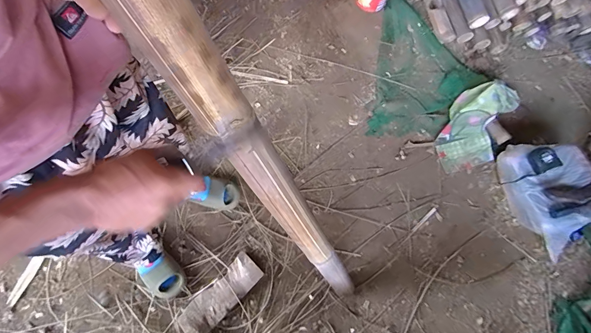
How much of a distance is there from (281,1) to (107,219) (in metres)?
1.390

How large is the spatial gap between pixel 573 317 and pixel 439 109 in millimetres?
807

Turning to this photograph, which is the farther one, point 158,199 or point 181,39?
point 158,199

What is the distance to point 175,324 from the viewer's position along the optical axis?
3.390 ft

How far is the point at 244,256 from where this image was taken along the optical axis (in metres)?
1.097

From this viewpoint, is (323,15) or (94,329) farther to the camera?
(323,15)

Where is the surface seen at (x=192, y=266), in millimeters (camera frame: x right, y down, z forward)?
(-347, 332, 1111)

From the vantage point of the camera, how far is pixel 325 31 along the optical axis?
144.4 centimetres

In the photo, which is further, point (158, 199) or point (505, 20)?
point (505, 20)

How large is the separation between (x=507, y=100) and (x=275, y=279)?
3.590ft

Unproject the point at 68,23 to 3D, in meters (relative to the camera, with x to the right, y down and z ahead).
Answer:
(-0.289, -0.181, 0.405)

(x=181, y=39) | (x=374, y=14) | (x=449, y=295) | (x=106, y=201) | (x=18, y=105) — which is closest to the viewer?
(x=181, y=39)

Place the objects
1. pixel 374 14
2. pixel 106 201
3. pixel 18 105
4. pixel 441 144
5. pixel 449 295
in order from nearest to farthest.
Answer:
1. pixel 106 201
2. pixel 18 105
3. pixel 449 295
4. pixel 441 144
5. pixel 374 14

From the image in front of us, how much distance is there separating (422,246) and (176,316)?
846 millimetres

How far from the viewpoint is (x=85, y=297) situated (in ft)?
3.456

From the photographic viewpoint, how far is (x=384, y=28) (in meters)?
1.454

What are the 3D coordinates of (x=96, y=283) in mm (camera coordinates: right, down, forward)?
(-652, 381, 1072)

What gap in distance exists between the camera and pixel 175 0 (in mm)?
253

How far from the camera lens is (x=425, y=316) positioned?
111.9 cm

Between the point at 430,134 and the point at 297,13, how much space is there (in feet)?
2.511

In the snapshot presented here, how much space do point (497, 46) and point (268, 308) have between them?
54.26 inches

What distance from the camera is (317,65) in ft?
4.545

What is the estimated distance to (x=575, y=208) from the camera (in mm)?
1133
